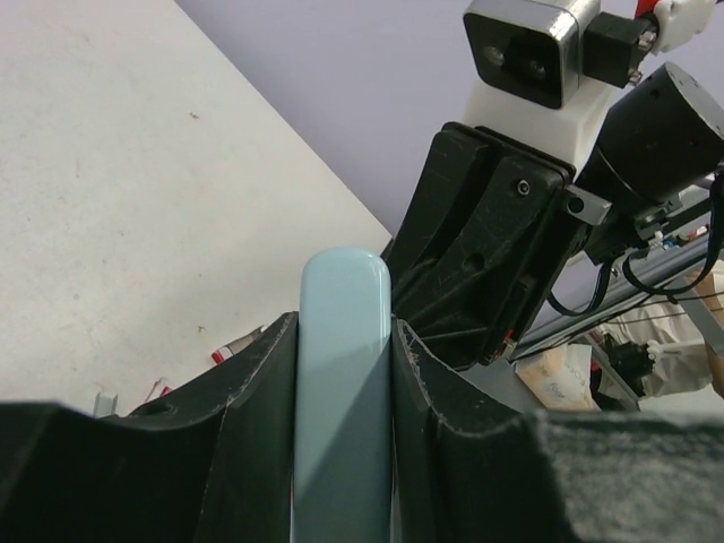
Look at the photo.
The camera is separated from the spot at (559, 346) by 80.0cm.
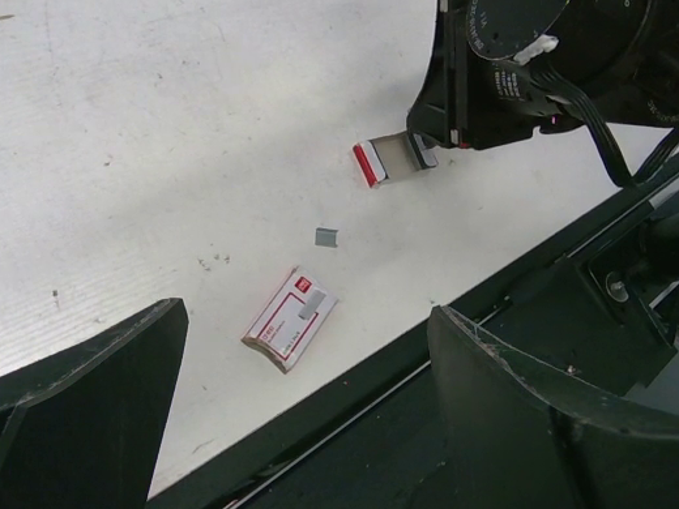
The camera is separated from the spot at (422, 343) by 41.5cm.
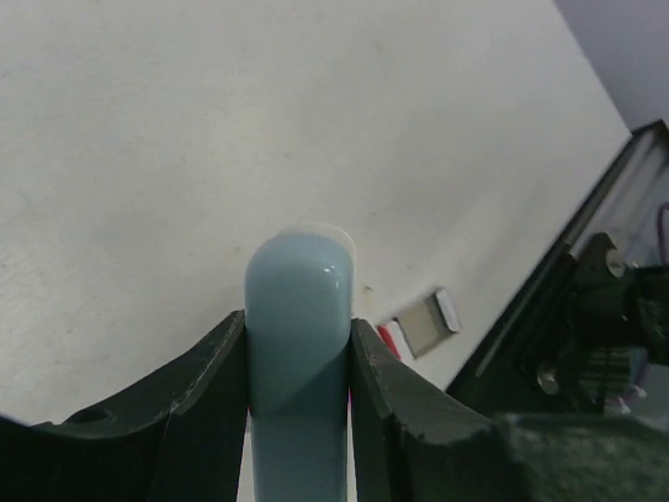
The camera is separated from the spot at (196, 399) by 8.2cm.
